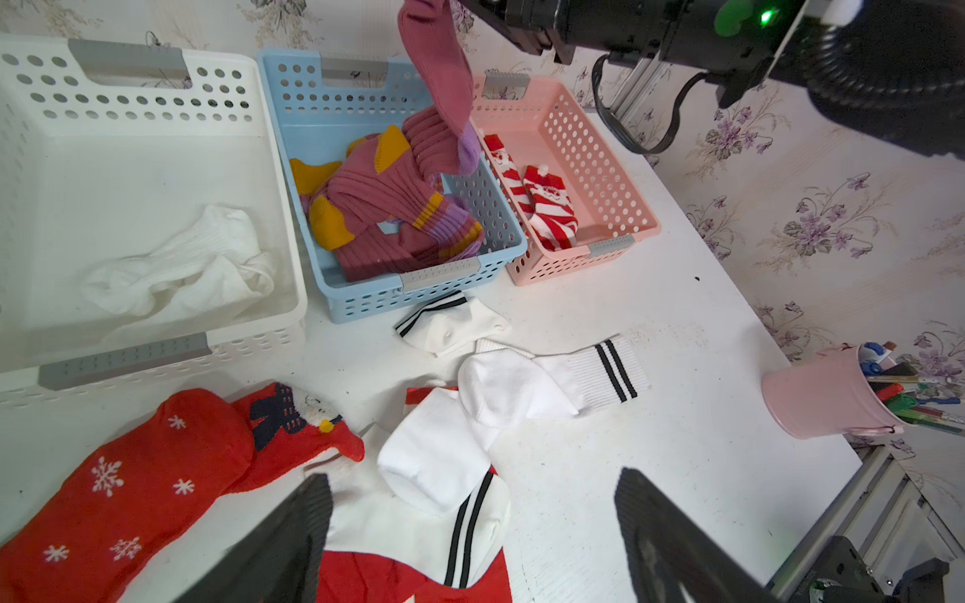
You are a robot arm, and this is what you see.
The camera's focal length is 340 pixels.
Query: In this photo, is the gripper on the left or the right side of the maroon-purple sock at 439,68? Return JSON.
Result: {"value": "right"}
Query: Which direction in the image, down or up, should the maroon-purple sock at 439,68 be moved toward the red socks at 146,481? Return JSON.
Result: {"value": "down"}
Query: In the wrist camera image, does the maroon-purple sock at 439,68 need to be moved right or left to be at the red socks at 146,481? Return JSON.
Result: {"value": "left"}
